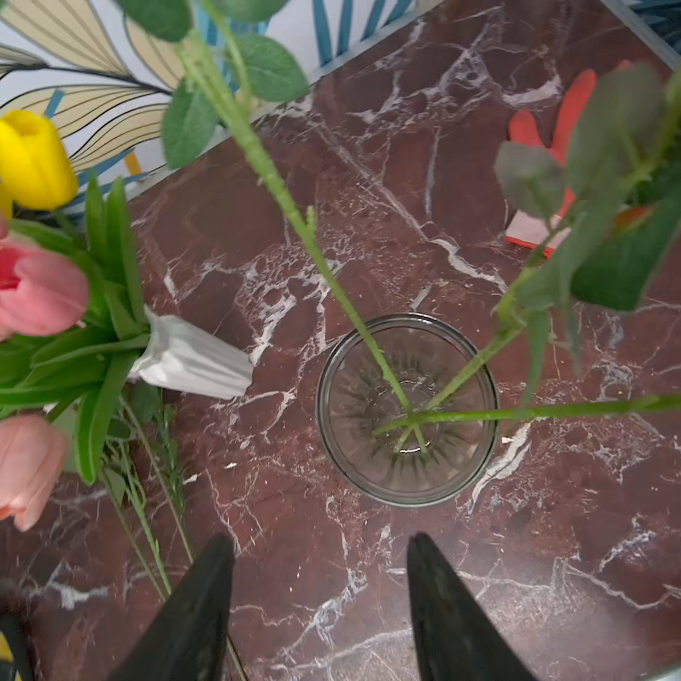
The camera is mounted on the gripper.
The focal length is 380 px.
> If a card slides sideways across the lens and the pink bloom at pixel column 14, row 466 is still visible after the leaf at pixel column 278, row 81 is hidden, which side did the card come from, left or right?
right
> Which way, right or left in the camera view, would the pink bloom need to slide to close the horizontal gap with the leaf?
right
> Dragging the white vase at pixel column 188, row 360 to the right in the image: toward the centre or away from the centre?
toward the centre
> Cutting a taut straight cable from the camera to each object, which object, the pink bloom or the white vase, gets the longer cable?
the white vase
